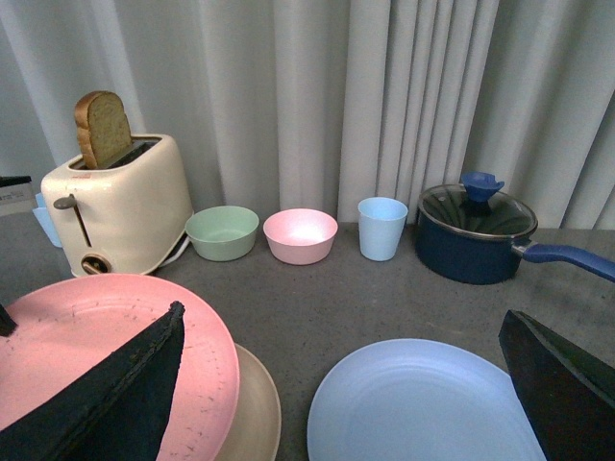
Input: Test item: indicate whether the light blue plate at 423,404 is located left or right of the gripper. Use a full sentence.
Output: To reach the light blue plate at 423,404, the hand has to go right.
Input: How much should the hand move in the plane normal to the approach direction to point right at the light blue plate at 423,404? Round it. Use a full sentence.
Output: Aligning the claw with the light blue plate at 423,404 in gripper coordinates takes 11 centimeters right and 27 centimeters down.
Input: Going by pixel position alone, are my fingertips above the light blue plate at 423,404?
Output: Yes.
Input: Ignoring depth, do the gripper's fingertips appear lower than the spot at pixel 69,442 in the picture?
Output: No.
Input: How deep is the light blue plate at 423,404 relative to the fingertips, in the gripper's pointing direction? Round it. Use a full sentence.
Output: Depth-wise, along the approach, the light blue plate at 423,404 lies in front of the fingers by 17 centimeters.
